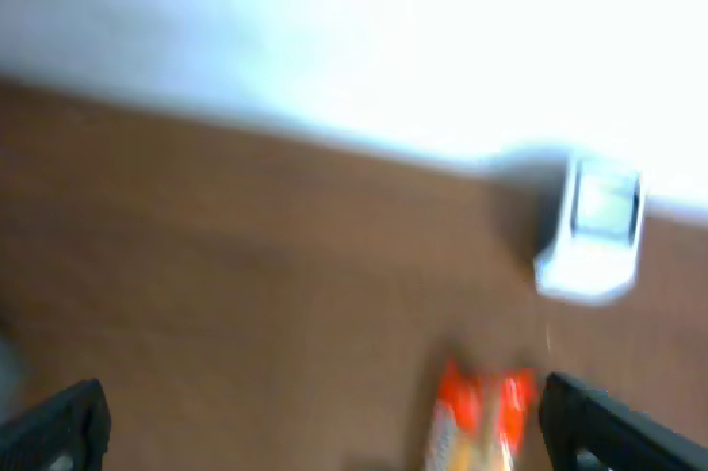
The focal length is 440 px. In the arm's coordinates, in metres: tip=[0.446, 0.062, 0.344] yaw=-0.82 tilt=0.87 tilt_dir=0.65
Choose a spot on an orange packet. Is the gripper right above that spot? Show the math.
Orange packet: pixel (482, 420)
Where the gripper would land: (280, 427)
Error right in the picture ~ 0.182 m
Error up in the picture ~ 0.006 m
Picture right, in the arm's axes = (cos(yaw), sin(yaw)) = (cos(-0.82), sin(-0.82)) = (0.682, -0.731)
Picture up, in the arm's axes = (-sin(yaw), cos(yaw)) = (0.731, 0.682)
Move = error right * picture right + error up * picture up = 0.182 * (0.682, -0.731) + 0.006 * (0.731, 0.682) = (0.129, -0.129) m
Goal = tip + move = (0.446, 0.062) + (0.129, -0.129) = (0.575, -0.067) m
Distance to move = sqrt(0.129**2 + (-0.129)**2) = 0.182 m
Lined up (within 0.02 m)? 0.182 >= 0.02, so no
